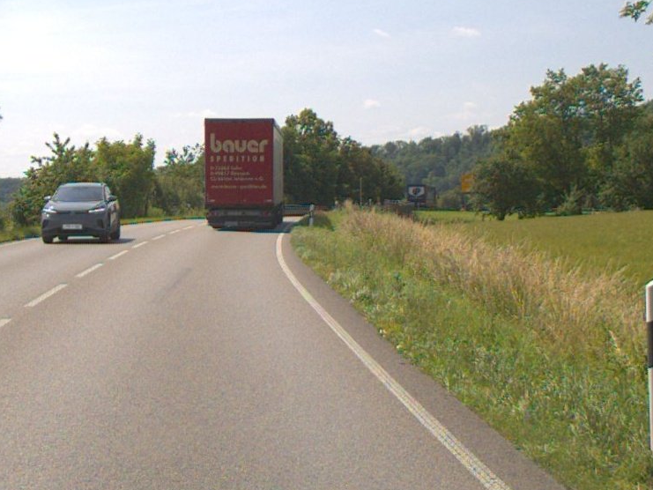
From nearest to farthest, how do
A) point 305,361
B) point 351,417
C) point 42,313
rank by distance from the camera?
point 351,417
point 305,361
point 42,313

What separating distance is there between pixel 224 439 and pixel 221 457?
1.98 feet

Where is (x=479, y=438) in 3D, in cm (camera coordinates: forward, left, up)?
(906, -94, -115)

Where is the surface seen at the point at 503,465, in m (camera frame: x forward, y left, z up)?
(8.18, -0.98, -1.17)

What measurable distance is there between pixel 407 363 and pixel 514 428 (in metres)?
3.52

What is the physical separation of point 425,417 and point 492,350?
2594mm

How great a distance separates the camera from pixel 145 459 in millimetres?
7899

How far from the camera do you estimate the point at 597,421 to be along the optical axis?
909 cm

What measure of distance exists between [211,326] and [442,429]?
261 inches

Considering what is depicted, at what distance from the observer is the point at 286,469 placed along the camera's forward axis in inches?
307

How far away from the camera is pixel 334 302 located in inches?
757

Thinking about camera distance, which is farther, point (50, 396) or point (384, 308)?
point (384, 308)

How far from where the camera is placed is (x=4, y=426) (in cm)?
891

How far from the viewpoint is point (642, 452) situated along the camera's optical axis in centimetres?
828

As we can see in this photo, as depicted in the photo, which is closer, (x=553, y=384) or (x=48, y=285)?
(x=553, y=384)

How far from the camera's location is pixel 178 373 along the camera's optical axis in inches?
458

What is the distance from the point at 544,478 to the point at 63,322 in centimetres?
888

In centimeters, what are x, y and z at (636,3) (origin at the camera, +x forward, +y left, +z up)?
(1067, -227, 169)

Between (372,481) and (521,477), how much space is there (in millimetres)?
829

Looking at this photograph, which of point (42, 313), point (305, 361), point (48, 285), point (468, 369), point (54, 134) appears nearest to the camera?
point (468, 369)

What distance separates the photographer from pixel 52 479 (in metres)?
7.32

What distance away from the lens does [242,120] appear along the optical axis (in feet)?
168
